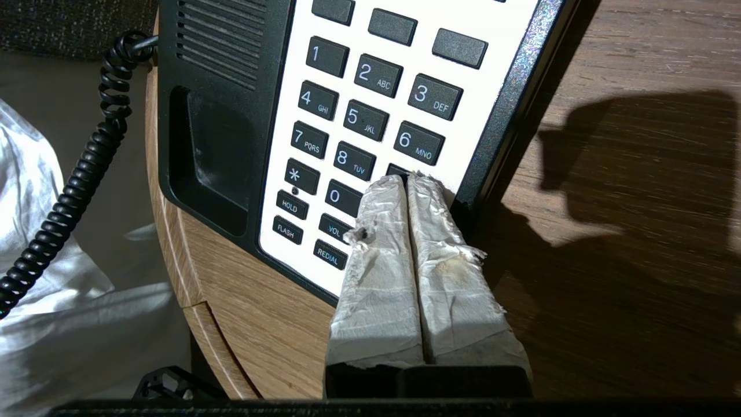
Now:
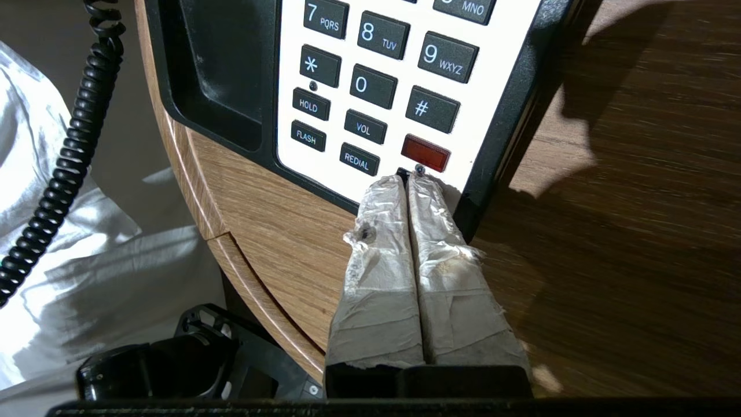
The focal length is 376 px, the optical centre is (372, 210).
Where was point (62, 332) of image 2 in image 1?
[8, 394]
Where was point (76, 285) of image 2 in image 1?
[35, 341]
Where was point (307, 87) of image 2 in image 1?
[289, 191]
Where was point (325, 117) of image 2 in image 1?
[303, 217]
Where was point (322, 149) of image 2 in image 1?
[298, 242]
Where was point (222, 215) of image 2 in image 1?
[201, 284]
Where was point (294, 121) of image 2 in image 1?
[276, 217]
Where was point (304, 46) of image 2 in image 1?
[290, 160]
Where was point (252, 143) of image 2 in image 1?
[237, 229]
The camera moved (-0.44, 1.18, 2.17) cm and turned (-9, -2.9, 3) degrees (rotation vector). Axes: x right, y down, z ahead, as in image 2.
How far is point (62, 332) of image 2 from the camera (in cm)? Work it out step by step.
Same point in image 1: (8, 394)
Lens distortion: small
Without the rotation = (8, 394) rotated by (9, 2.9, -3) degrees = (71, 335)
Disparity in x = 71 − 62 = 9 px, too small to triangulate
Depth by eye ≈ 50.9 cm
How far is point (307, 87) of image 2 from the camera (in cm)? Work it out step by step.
Same point in image 1: (289, 191)
Lens distortion: small
Without the rotation = (289, 191) rotated by (9, 2.9, -3) degrees = (305, 135)
Disparity in y = 135 − 87 = 48 px
Pixels from centre = 135 − 210 = -75 px
Depth = (focal length × move down − pixels from centre × move ahead) / disparity = (376 × 1.18 − (-75) × 2.17) / 48 = (443.68 − (-162.75)) / 48 = 606.43 / 48 = 12.6 cm
